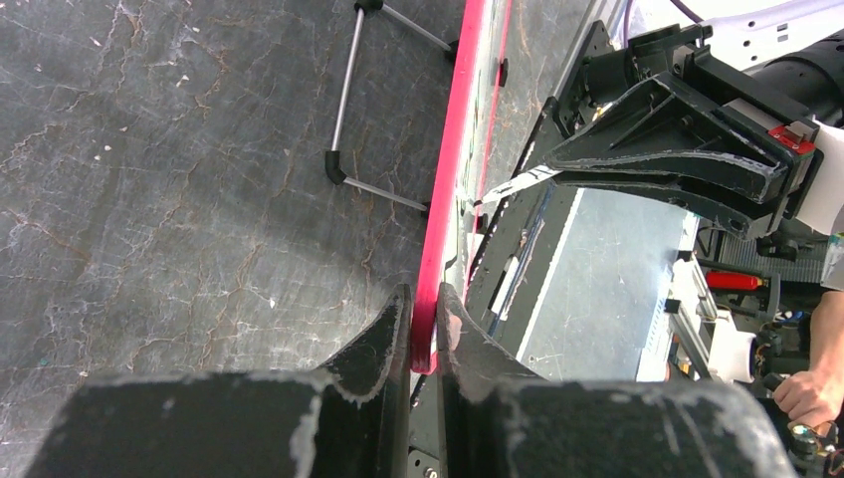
### For this frame, decide whether the end effector is aligned with the marker to within 5 centimetres.
a) No
b) Yes
a

### how far ahead of the gripper tips is the marker along its axis
a) 8.4 centimetres
b) 13.3 centimetres
b

